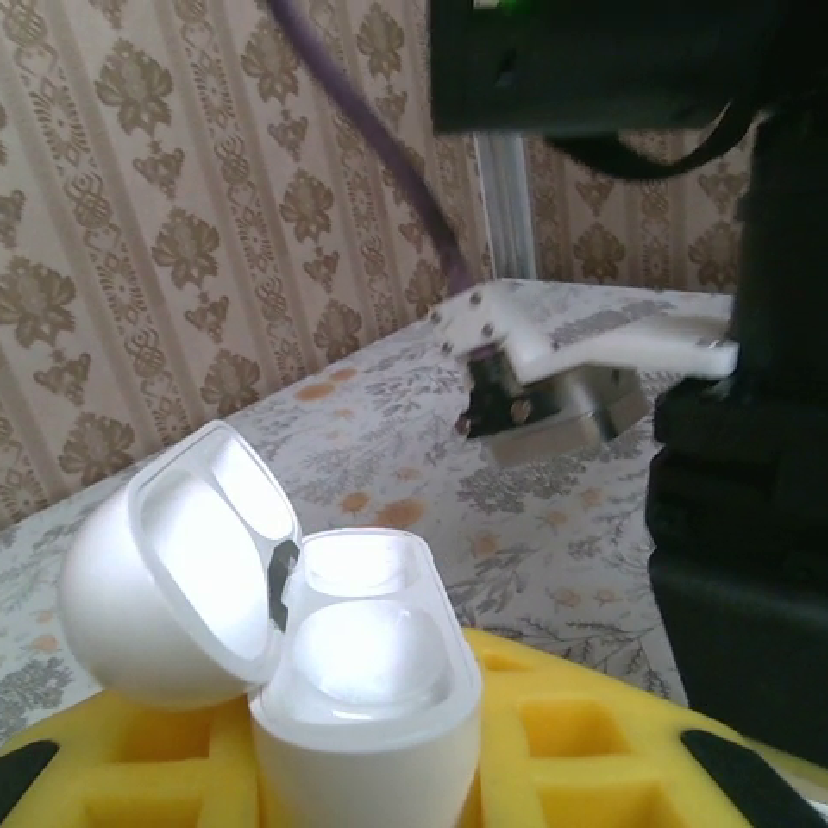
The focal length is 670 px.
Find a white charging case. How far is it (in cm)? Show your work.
Location: (199, 602)
Opposite edges: (109, 501), (475, 767)
Apparent size = sqrt((475 - 109)^2 + (767 - 501)^2) = 452 px
Physical size: about 3.8 cm
Distance = focal length * physical size / apparent size = 670 * 3.8 / 452 = 5.6 cm
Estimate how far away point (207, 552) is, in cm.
6.6
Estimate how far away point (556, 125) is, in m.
0.14
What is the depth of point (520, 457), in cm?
18.9
